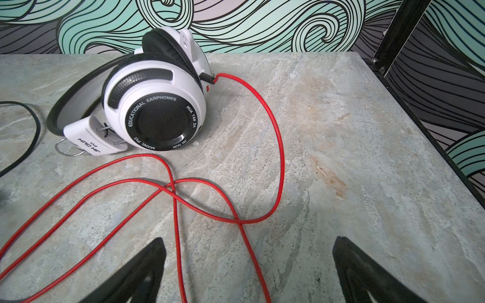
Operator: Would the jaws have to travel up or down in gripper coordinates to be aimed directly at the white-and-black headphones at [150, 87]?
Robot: up
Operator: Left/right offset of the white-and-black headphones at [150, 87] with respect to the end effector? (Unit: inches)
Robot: left: 3.4 in
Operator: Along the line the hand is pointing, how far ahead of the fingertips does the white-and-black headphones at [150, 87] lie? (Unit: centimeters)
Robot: 9.9 cm
